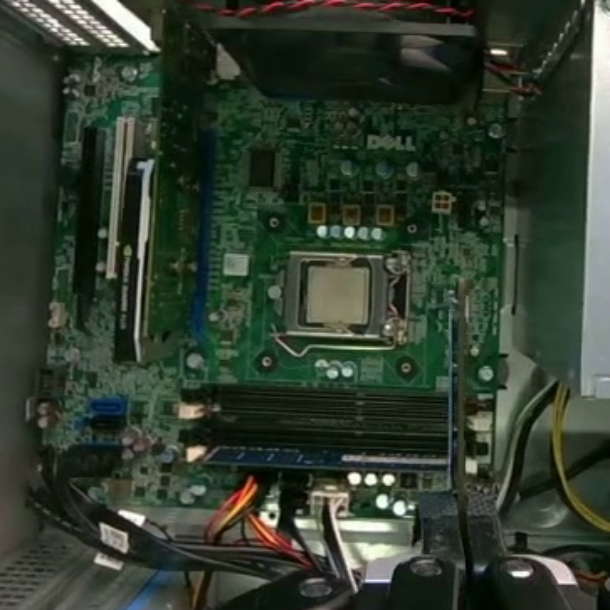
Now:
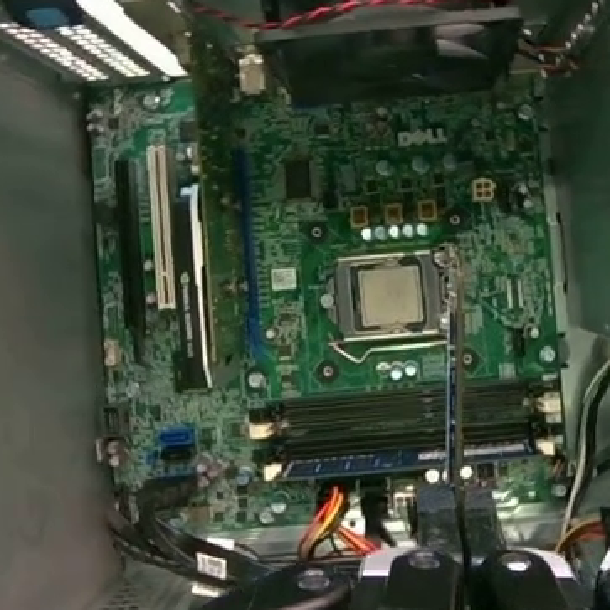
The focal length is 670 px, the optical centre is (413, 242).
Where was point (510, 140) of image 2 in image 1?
[476, 156]
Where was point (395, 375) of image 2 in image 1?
[332, 374]
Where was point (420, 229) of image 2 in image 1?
[376, 233]
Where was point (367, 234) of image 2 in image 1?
[322, 231]
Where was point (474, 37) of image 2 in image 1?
[439, 50]
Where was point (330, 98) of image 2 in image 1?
[298, 92]
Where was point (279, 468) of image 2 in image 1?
[203, 450]
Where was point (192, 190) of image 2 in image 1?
[147, 165]
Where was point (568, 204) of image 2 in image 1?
[527, 227]
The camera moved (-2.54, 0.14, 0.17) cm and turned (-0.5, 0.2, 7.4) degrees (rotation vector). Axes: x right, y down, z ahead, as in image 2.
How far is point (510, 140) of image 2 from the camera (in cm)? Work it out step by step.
Same point in image 1: (476, 156)
Lens distortion: small
With the camera's turn undone = (476, 156) rotated by (0.5, -0.2, -7.4) degrees = (462, 143)
Parallax in x = 462 - 510 = -48 px
Pixels from centre = 462 - 413 = 49 px
Depth = (focal length * move right - pixels from centre * move ahead) / parallax = (670 * (-2.54) - 49 * 0.17) / (-48) = (-1701.8 - 8.33) / (-48) = -1710.13 / (-48) = 35.6 cm
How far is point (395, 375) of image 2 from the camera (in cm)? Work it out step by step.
Same point in image 1: (332, 374)
Lens distortion: small
With the camera's turn undone = (332, 374) rotated by (0.5, -0.2, -7.4) degrees = (347, 377)
Parallax in x = 347 - 395 = -48 px
Pixels from centre = 347 - 413 = -66 px
Depth = (focal length * move right - pixels from centre * move ahead) / parallax = (670 * (-2.54) - (-66) * 0.17) / (-48) = (-1701.8 - (-11.22)) / (-48) = -1690.58 / (-48) = 35.2 cm
